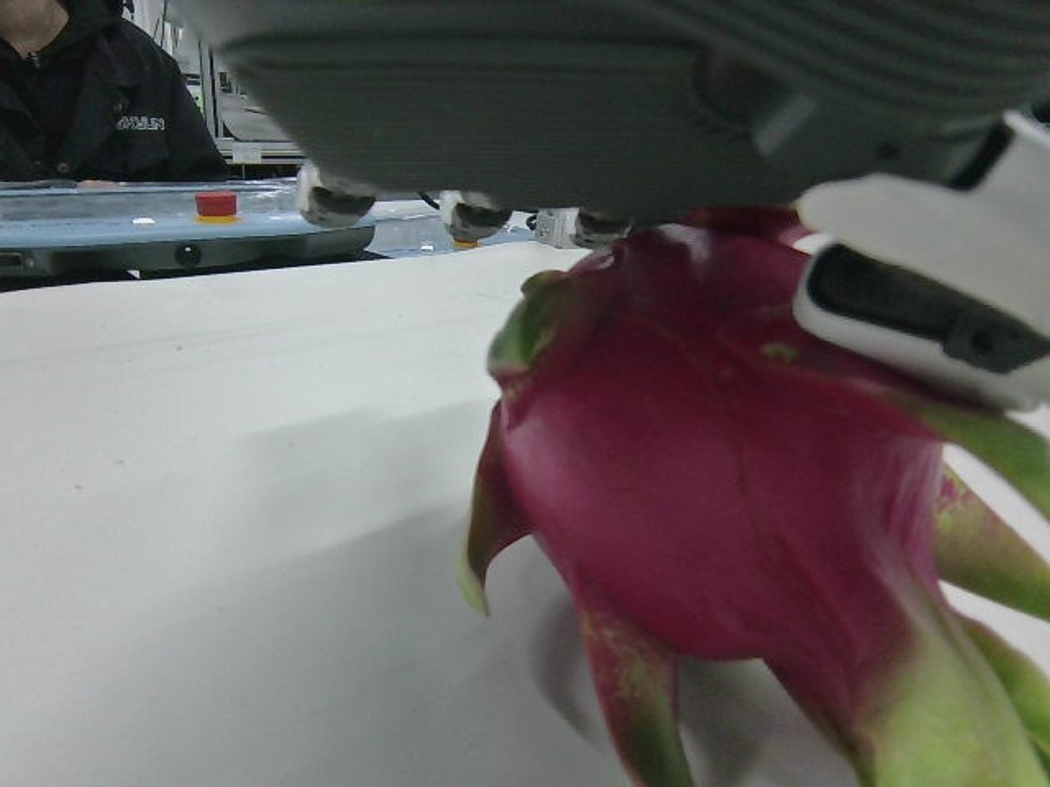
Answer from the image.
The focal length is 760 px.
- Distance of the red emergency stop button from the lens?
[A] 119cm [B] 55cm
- [B] 55cm
